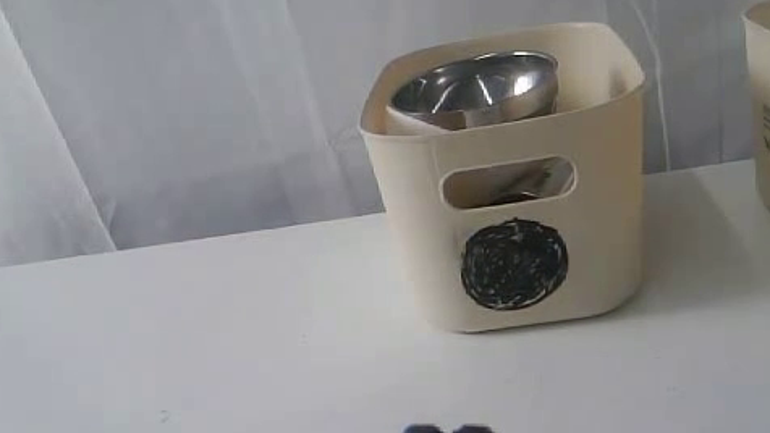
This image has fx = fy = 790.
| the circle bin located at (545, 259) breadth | 15.6 centimetres |
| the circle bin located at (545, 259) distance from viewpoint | 48.5 centimetres |
